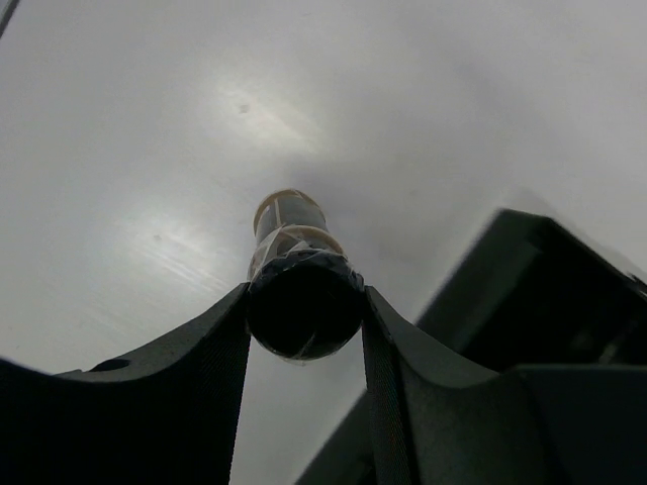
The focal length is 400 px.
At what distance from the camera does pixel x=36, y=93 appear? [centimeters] Pixel x=36, y=93 sits about 27.1 cm away.
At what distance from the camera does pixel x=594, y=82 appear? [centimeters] Pixel x=594, y=82 sits about 30.9 cm away.
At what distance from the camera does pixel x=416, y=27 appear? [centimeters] Pixel x=416, y=27 sits about 28.7 cm away.
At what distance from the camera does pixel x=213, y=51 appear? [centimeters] Pixel x=213, y=51 sits about 27.7 cm away.
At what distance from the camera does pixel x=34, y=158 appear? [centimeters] Pixel x=34, y=158 sits about 27.9 cm away.
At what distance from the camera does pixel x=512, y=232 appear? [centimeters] Pixel x=512, y=232 sits about 31.4 cm away.
